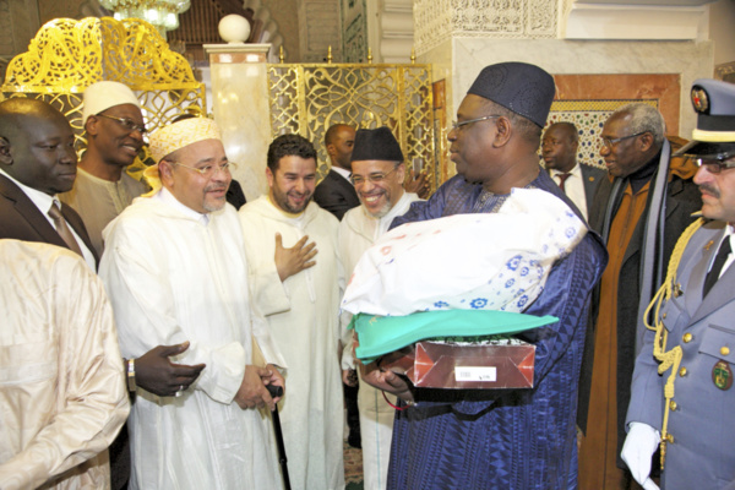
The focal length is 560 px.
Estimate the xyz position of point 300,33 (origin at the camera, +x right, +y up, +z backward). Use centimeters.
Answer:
(-132, 418, -1116)

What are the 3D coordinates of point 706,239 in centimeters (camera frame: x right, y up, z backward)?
(122, 2, -202)

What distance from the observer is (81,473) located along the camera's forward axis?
1.80 meters

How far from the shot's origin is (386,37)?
7.75 metres

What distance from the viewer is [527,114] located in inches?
72.7

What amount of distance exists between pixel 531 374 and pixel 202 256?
5.63 feet

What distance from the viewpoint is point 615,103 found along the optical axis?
4.96m

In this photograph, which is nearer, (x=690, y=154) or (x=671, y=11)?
(x=690, y=154)

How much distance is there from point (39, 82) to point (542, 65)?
169 inches

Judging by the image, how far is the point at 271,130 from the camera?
5465 millimetres

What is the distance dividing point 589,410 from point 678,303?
1.52m

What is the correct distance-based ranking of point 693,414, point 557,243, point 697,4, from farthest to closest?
1. point 697,4
2. point 693,414
3. point 557,243

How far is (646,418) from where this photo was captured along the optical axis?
6.68 feet

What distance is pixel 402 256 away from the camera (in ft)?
4.75

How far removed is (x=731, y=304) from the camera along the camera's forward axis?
69.1 inches

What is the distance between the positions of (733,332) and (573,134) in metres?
3.45

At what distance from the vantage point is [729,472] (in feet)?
5.62

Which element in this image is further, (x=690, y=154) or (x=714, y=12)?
(x=714, y=12)

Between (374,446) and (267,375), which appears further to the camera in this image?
(374,446)

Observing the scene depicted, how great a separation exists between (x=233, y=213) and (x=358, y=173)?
0.87 meters

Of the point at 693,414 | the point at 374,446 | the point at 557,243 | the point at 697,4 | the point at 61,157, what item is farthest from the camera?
the point at 697,4

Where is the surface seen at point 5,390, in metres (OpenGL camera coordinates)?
(-1.02, -0.41, -1.59)

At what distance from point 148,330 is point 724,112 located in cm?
228
